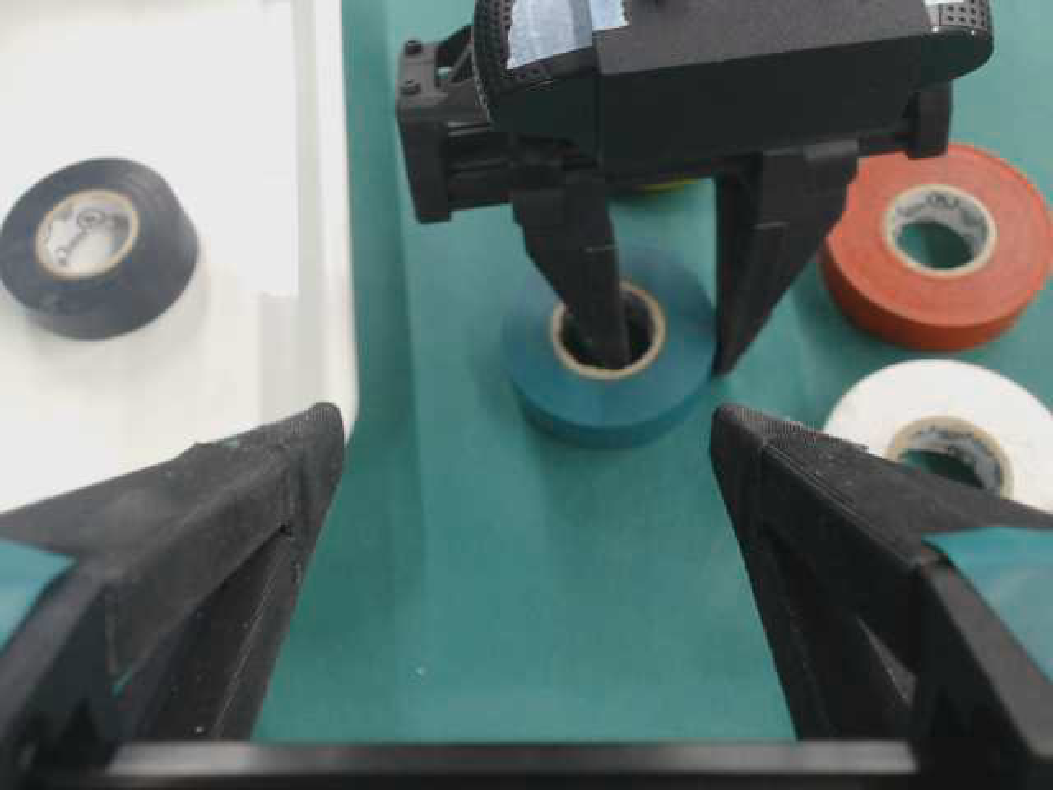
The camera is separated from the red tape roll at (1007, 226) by 34.6 centimetres.
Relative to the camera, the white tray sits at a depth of 42.1 centimetres.
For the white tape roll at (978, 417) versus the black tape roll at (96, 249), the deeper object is the black tape roll.
